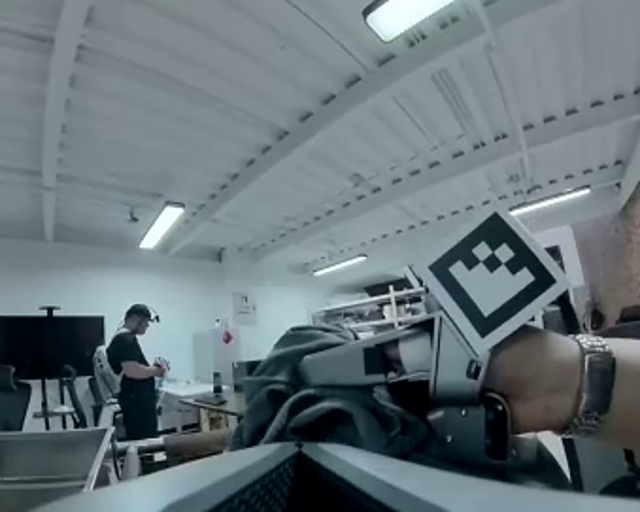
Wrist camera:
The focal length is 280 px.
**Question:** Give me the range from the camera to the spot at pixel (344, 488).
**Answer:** Around 6.9 cm

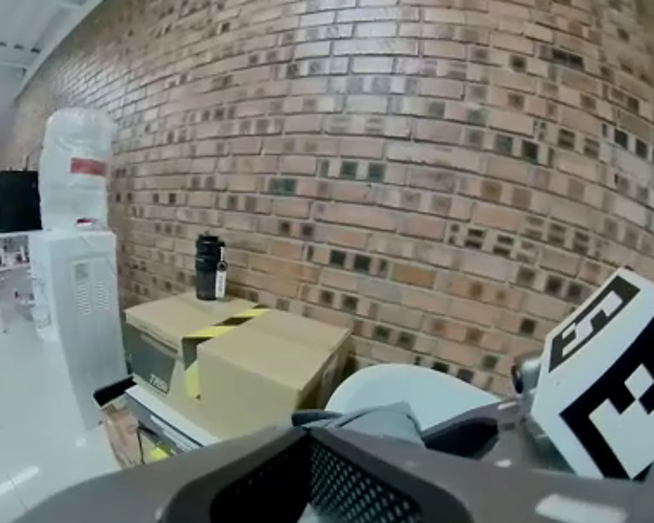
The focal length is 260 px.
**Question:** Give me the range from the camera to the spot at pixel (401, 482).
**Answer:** Around 5.7 cm

